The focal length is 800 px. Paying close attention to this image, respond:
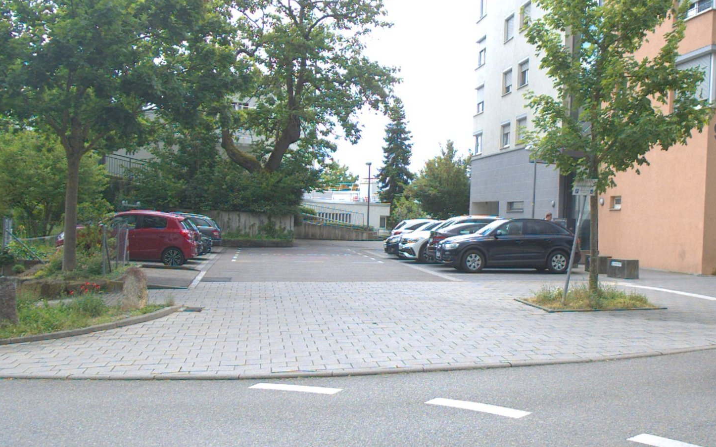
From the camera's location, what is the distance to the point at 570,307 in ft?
44.8

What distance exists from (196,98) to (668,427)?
1359 centimetres

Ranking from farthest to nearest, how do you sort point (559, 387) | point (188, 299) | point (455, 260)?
point (455, 260) → point (188, 299) → point (559, 387)

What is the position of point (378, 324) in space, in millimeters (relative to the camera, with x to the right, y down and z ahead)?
(317, 1492, 12390)

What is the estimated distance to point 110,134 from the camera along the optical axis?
1644 cm

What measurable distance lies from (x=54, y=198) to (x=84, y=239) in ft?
25.5

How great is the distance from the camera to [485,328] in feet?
38.3

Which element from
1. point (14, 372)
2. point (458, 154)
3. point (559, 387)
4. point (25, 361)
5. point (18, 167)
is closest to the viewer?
point (559, 387)

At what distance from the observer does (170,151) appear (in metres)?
41.8

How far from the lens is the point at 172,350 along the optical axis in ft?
34.6

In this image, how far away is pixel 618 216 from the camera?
28.5 m

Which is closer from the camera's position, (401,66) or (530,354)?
(530,354)

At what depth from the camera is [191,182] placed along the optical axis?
3992 cm

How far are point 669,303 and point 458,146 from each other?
39212mm

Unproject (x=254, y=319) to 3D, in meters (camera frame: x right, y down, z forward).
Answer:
(-1.73, 1.53, 13.46)

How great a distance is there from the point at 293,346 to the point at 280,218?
29515 millimetres

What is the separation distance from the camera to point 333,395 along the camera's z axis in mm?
7691

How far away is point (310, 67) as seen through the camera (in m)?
40.5

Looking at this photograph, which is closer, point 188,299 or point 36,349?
point 36,349

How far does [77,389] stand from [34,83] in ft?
28.1

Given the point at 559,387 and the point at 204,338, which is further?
the point at 204,338

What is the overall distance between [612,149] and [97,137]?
1262 centimetres

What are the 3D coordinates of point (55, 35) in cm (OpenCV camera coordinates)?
(-538, -321, 1462)
